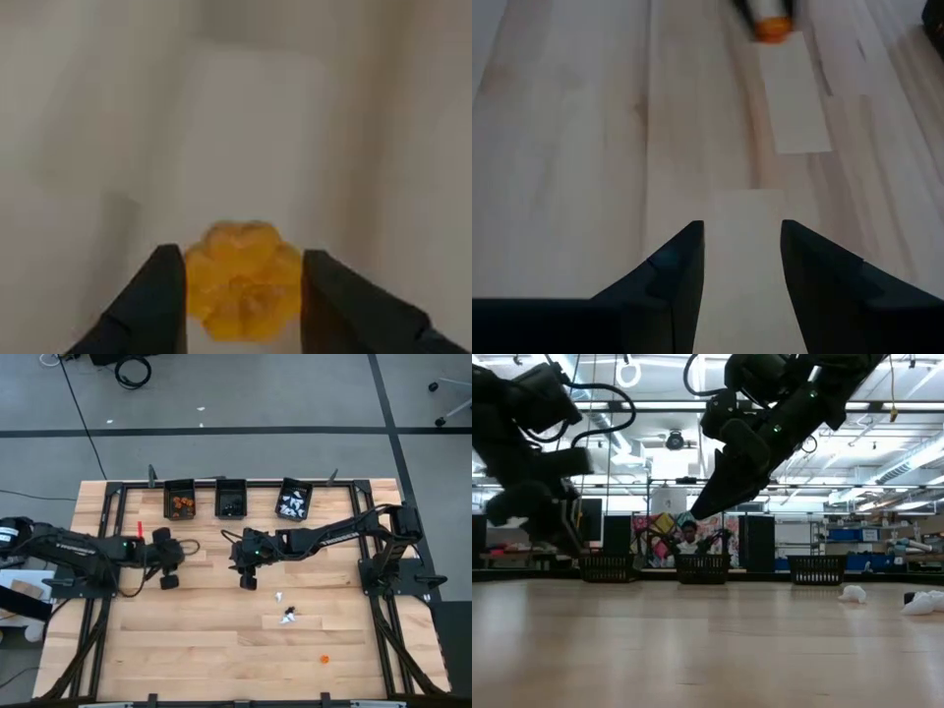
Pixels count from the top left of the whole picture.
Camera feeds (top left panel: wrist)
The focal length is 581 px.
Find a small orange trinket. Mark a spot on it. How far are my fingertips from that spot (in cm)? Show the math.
Where the fingertips would meet: pixel (271, 283), depth ≈ 11.0 cm
Small orange trinket: pixel (245, 281), depth ≈ 10.5 cm
Ahead = object depth - fingertip depth = 10.5 - 11.0 = -0.5 cm
Right of the fingertips ≈ -0.5 cm
Down from the fingertips ≈ -0.1 cm
Total distance = √(ahead² + right² + down²) = √((-0.5)² + (-0.5)² + (-0.1)²) = 0.7 cm
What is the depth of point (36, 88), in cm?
18.8
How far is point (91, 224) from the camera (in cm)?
17.2
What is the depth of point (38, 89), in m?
0.188
